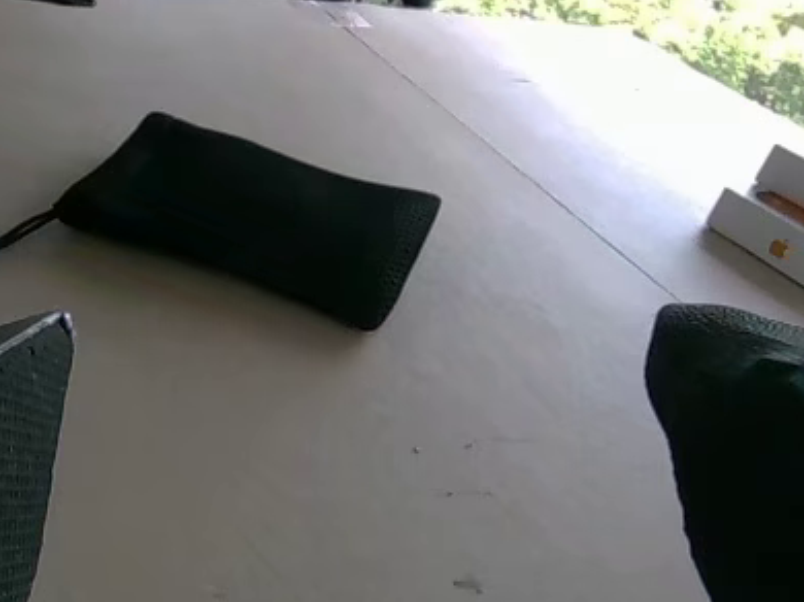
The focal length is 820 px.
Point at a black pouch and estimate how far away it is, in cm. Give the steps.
Position in the image: (246, 231)
Opposite edges: (107, 160), (410, 267)
Size in pixels = sqrt((410 - 107)^2 + (267 - 160)^2) = 321 px
True size ≈ 14.4 cm
Distance = focal length * true size / size in pixels = 820 * 14.4 / 321 = 36.8 cm
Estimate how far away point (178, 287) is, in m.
0.328
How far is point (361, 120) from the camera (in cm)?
54.0
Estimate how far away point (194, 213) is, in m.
0.356
